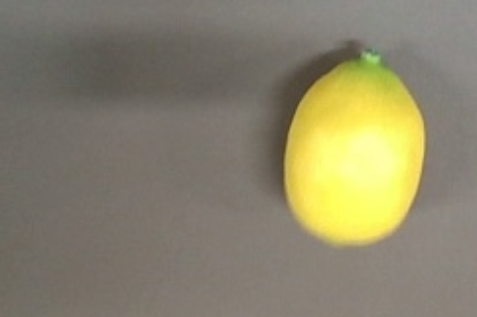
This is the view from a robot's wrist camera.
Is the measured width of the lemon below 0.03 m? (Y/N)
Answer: N.
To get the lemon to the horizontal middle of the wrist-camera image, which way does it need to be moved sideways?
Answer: Left.
